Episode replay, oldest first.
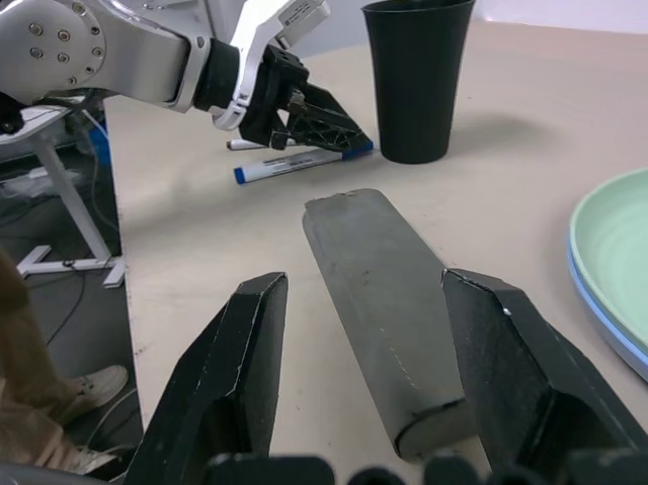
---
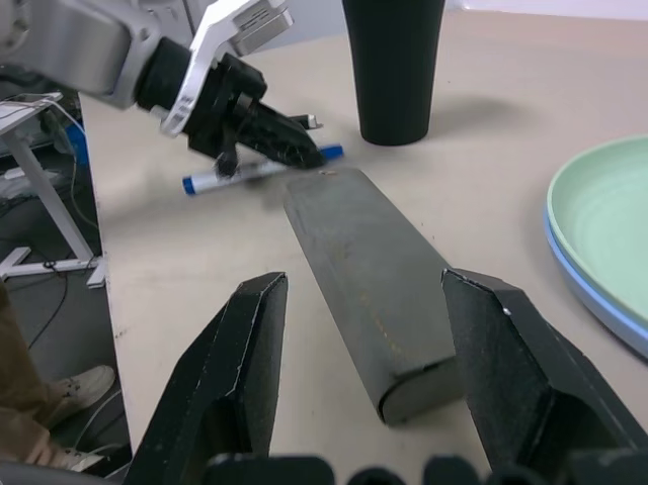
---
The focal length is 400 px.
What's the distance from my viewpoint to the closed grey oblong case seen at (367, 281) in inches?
6.8 inches.
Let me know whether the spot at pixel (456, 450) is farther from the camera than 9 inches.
No.
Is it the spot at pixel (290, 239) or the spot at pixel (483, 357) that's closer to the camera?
The spot at pixel (483, 357).
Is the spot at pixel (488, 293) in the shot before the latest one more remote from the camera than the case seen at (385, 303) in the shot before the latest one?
No.
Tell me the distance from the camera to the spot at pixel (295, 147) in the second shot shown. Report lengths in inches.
11.5 inches.
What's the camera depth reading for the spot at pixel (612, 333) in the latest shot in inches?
6.6 inches.
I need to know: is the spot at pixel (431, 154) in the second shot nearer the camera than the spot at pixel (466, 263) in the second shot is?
No.
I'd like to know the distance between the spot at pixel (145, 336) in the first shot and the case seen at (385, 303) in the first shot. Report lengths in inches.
5.4 inches.
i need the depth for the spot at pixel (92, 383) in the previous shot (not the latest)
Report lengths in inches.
36.9 inches.
